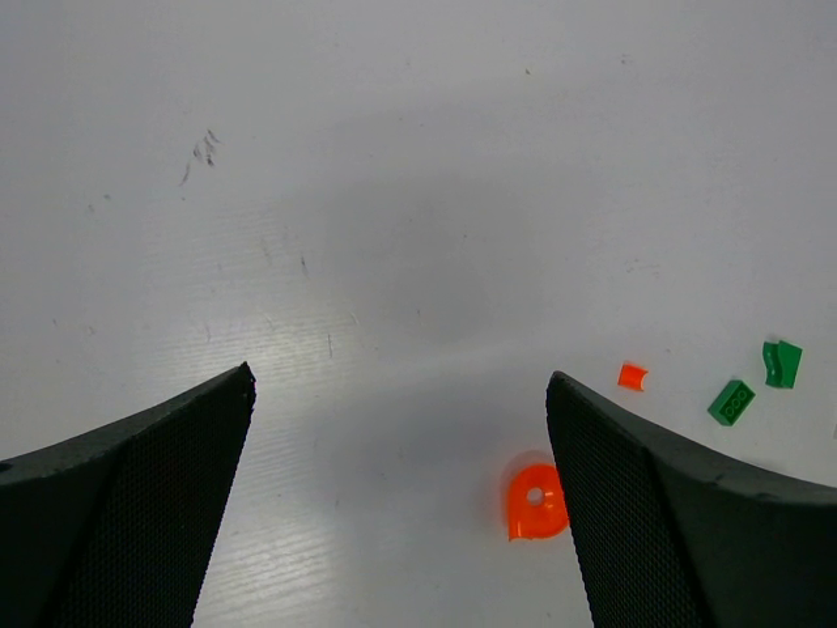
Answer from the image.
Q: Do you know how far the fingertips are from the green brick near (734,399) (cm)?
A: 32.6 cm.
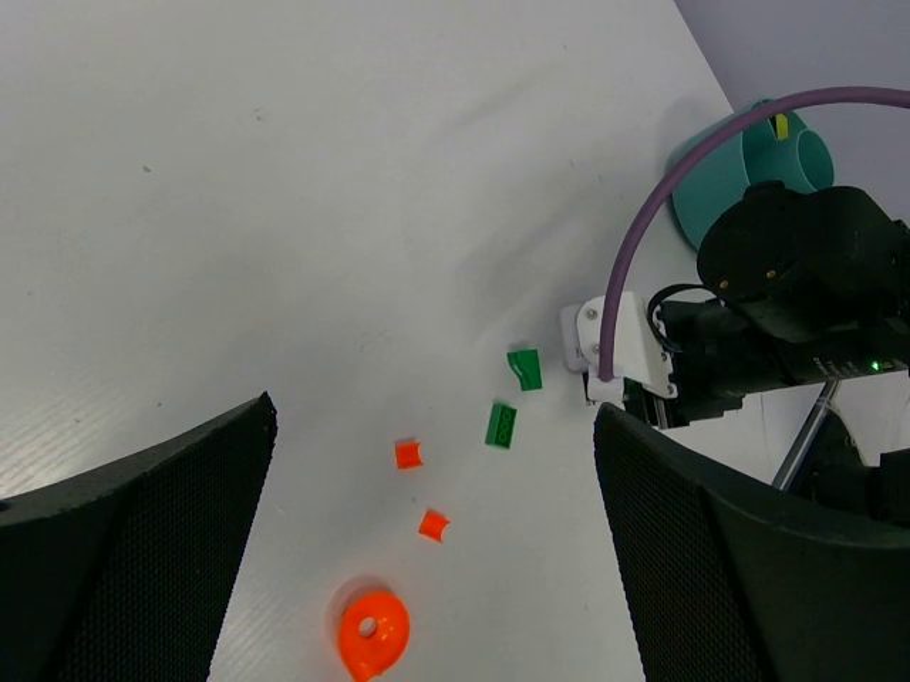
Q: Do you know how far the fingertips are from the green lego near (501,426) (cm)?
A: 27.6 cm.
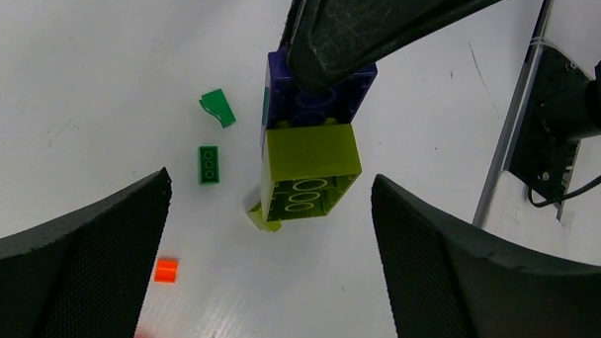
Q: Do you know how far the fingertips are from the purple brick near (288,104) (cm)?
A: 4.0 cm.
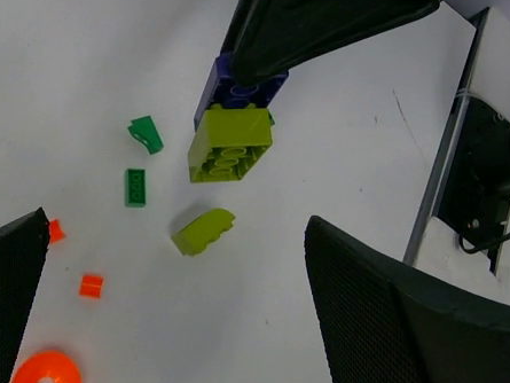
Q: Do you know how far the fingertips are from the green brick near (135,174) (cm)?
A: 24.0 cm.
